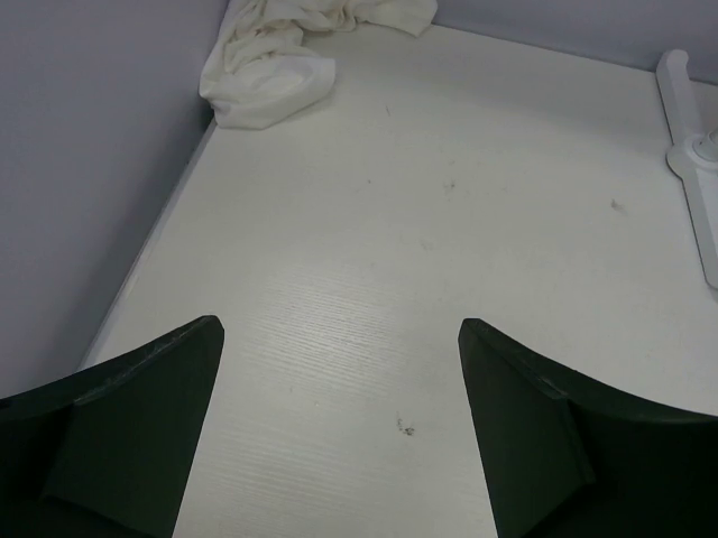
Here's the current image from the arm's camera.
(1) If you measured straight from the point at [574, 226] to the point at [294, 155] with a ruler, what would you get in inches? Answer in JSON.
Solution: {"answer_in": 12.8}
(2) How much distance separates the camera from the point at [104, 341] in inches? Answer in JSON.
Solution: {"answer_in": 15.6}
(3) Say the depth of the point at [114, 137]. (in inches) Answer in JSON.
Solution: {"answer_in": 15.4}
(4) Depth to the point at [294, 155], please. (in inches) Answer in JSON.
Solution: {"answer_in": 19.8}
(5) From the camera, how far is the point at [291, 121] in inches? Answer in JSON.
Solution: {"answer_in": 20.8}
